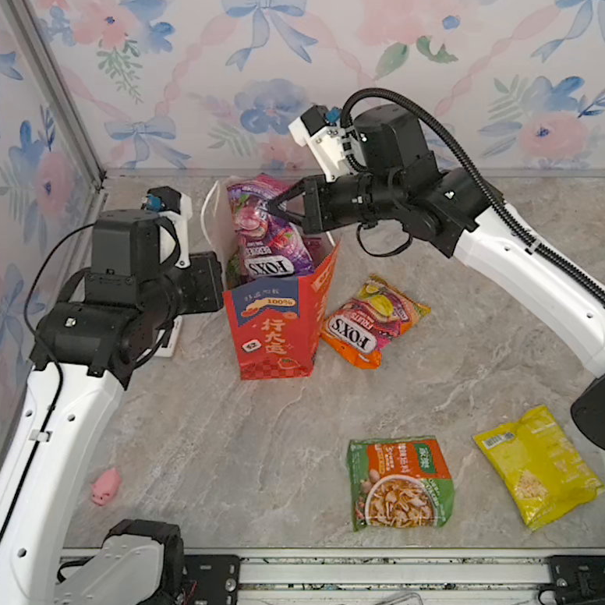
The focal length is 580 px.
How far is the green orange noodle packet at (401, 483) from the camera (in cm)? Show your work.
Physical size: about 14.5 cm
Edge pixels: (351, 485), (451, 481)
Size in the image = sqrt((451 - 351)^2 + (485 - 481)^2) = 100 px
Distance = focal length * physical size / size in the image = 580 * 14.5 / 100 = 84.1 cm
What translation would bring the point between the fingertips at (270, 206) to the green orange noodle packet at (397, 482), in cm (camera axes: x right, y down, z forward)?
17.1, 39.1, 8.6
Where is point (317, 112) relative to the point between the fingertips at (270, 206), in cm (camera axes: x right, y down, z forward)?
6.3, -10.9, -5.9
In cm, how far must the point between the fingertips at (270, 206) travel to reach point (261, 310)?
15.0
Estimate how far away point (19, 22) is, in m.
0.96
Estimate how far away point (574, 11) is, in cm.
99.1
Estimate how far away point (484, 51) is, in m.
1.06
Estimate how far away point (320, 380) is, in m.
0.94
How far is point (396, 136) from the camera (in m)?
0.59
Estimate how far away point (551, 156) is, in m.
1.25
